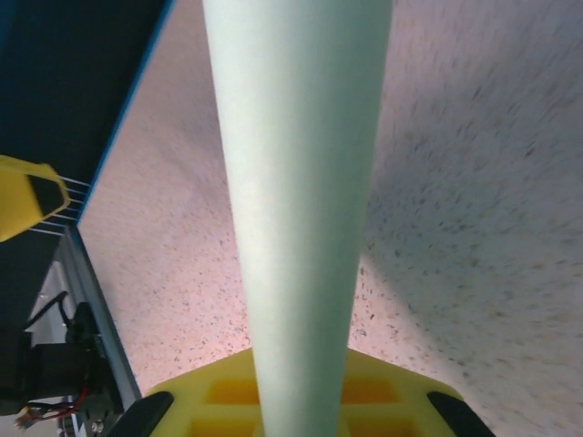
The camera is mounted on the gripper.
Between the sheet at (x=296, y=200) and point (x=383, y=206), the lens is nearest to the sheet at (x=296, y=200).
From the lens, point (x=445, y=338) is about 19.1 cm away.
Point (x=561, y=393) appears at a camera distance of 15.5 cm.
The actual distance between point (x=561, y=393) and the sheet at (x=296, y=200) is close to 18.0 cm.
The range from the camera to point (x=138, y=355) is 39.8 cm.
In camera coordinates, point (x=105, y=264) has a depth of 51.5 cm.
